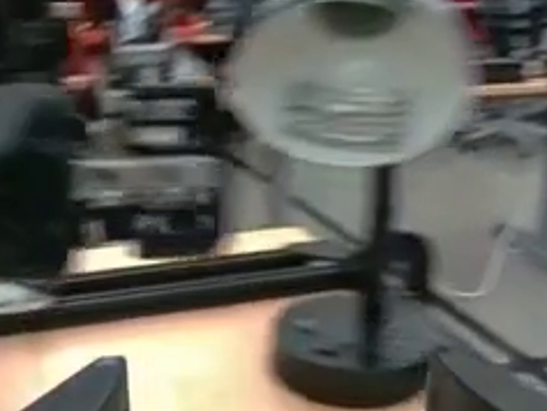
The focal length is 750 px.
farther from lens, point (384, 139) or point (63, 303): point (63, 303)
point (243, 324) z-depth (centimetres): 63
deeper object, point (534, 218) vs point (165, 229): point (534, 218)
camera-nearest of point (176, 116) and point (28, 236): point (28, 236)
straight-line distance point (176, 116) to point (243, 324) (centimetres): 40
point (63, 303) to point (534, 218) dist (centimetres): 291
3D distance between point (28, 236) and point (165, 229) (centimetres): 5
